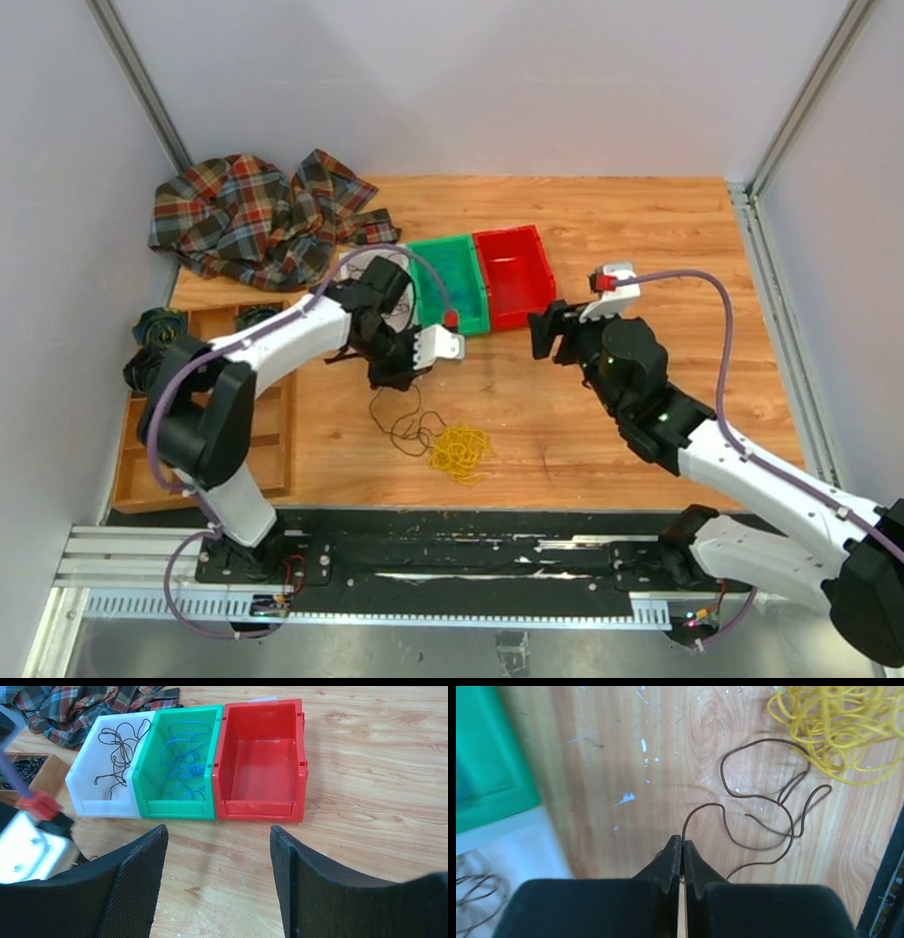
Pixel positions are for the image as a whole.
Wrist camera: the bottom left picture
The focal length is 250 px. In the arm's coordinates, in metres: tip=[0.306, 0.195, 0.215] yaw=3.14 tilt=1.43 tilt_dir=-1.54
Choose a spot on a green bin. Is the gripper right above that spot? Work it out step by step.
Green bin: at (177, 809)
Where the gripper would land: (255, 896)
Offset right in the picture ≈ -0.103 m
Offset up in the picture ≈ 0.116 m
Picture right, in the arm's axes = (cos(yaw), sin(yaw)) = (cos(3.14), sin(3.14)) = (-1.000, 0.002)
Picture up, in the arm's axes = (-sin(yaw), cos(yaw)) = (-0.002, -1.000)
Move = offset right * picture right + offset up * picture up = -0.103 * (-1.000, 0.002) + 0.116 * (-0.002, -1.000) = (0.103, -0.116) m
Target = tip + move = (0.306, 0.195) + (0.103, -0.116) = (0.409, 0.079) m
Distance to move = sqrt(0.103^2 + (-0.116)^2) = 0.155 m
Lined up (within 0.02 m)? 0.155 >= 0.02, so no
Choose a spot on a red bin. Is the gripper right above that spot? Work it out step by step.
Red bin: at (258, 806)
Where the gripper would land: (255, 896)
Offset right in the picture ≈ 0.013 m
Offset up in the picture ≈ 0.106 m
Picture right, in the arm's axes = (cos(yaw), sin(yaw)) = (cos(3.14), sin(3.14)) = (-1.000, 0.002)
Picture up, in the arm's axes = (-sin(yaw), cos(yaw)) = (-0.002, -1.000)
Move = offset right * picture right + offset up * picture up = 0.013 * (-1.000, 0.002) + 0.106 * (-0.002, -1.000) = (-0.013, -0.106) m
Target = tip + move = (0.306, 0.195) + (-0.013, -0.106) = (0.293, 0.089) m
Distance to move = sqrt((-0.013)^2 + (-0.106)^2) = 0.107 m
Lined up (within 0.02 m)? 0.107 >= 0.02, so no
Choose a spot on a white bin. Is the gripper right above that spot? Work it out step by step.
White bin: at (83, 787)
Where the gripper would land: (255, 896)
Offset right in the picture ≈ -0.272 m
Offset up in the picture ≈ 0.171 m
Picture right, in the arm's axes = (cos(yaw), sin(yaw)) = (cos(3.14), sin(3.14)) = (-1.000, 0.002)
Picture up, in the arm's axes = (-sin(yaw), cos(yaw)) = (-0.002, -1.000)
Move = offset right * picture right + offset up * picture up = -0.272 * (-1.000, 0.002) + 0.171 * (-0.002, -1.000) = (0.272, -0.172) m
Target = tip + move = (0.306, 0.195) + (0.272, -0.172) = (0.578, 0.023) m
Distance to move = sqrt(0.272^2 + (-0.172)^2) = 0.322 m
Lined up (within 0.02 m)? 0.322 >= 0.02, so no
